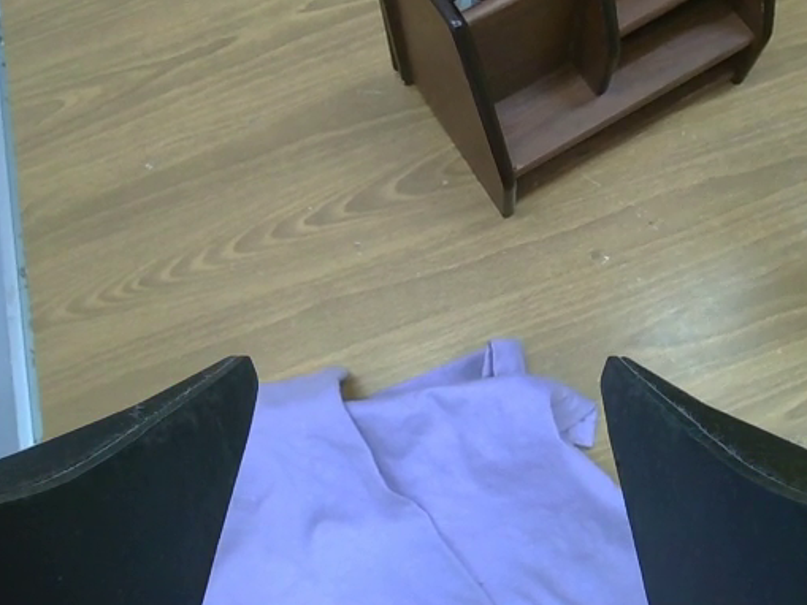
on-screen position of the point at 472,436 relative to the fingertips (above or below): below
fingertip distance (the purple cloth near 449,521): 21.0 centimeters
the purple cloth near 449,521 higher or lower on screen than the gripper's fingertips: lower
